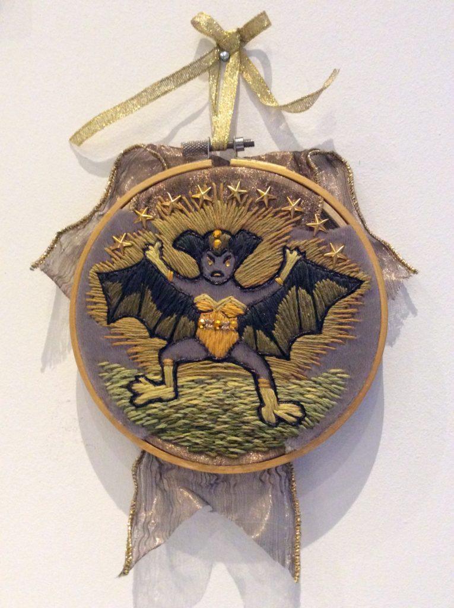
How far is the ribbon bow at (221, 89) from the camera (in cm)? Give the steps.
Edge pixels: (70, 141), (337, 71)
True span ~ 12.4 cm
Apparent span = sqrt((337 - 70)**2 + (141 - 71)**2) = 276 px
Focal length ~ 560 px
Depth = focal length * true span / apparent span = 560 * 12.4 / 276 = 25.2 cm
